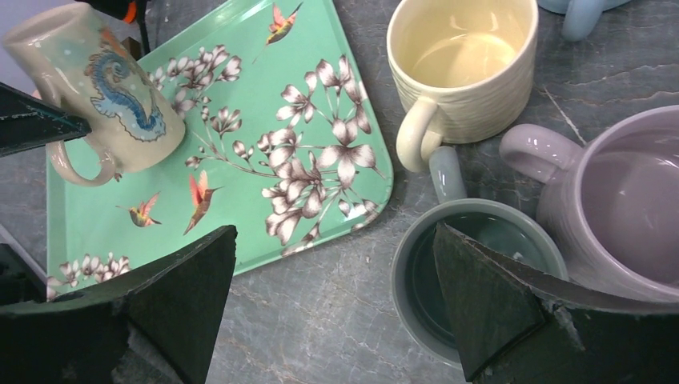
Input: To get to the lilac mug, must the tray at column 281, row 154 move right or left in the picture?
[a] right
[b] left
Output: [a] right
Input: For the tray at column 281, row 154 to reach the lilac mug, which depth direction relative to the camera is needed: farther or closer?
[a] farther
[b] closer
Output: [b] closer
